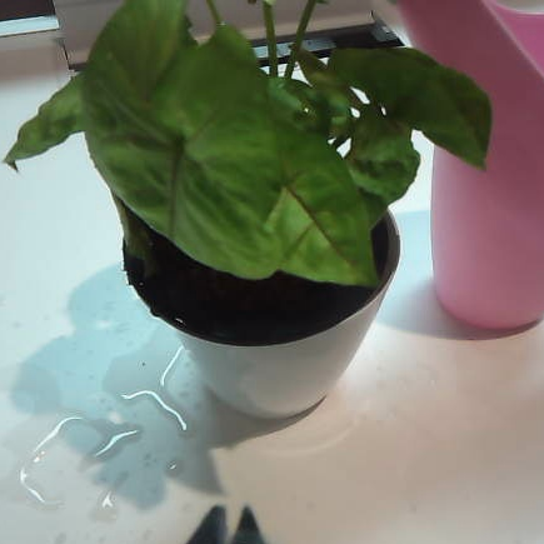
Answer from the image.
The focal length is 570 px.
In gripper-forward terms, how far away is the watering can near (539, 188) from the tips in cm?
Approximately 21.5 cm
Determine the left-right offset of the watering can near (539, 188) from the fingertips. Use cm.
Right 13.4 cm
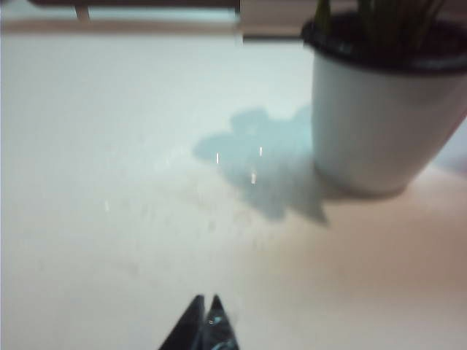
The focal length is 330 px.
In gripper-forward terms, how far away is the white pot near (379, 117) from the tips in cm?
Approximately 15.1 cm
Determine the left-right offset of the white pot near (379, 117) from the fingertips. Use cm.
Right 10.2 cm
